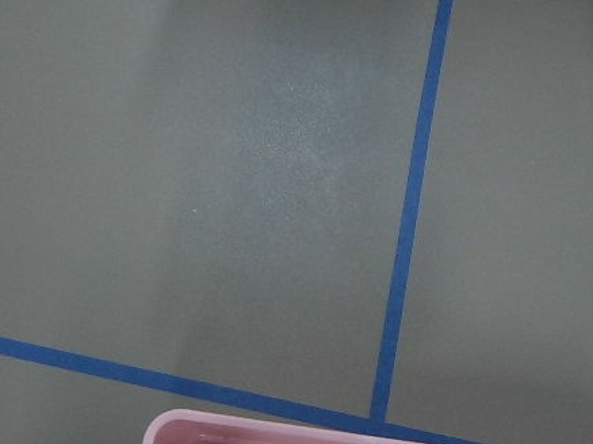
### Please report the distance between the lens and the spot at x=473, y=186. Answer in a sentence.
The camera's distance to the spot at x=473, y=186 comes out to 0.427 meters.

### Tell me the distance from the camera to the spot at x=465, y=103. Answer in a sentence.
Looking through the camera, the spot at x=465, y=103 is about 0.447 meters away.

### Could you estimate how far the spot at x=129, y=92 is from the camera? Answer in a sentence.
From the viewpoint of this photo, the spot at x=129, y=92 is 0.425 meters away.

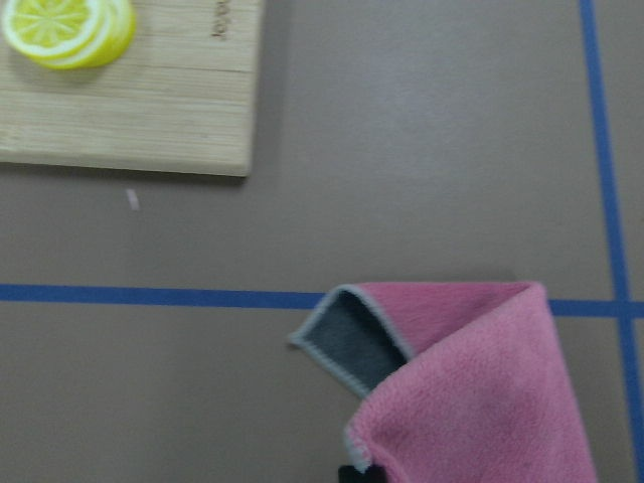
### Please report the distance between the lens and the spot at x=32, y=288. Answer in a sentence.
The camera's distance to the spot at x=32, y=288 comes out to 0.279 meters.

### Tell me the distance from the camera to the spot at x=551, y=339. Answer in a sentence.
Looking through the camera, the spot at x=551, y=339 is about 0.241 meters away.

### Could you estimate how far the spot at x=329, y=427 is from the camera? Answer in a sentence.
From the viewpoint of this photo, the spot at x=329, y=427 is 0.262 meters away.

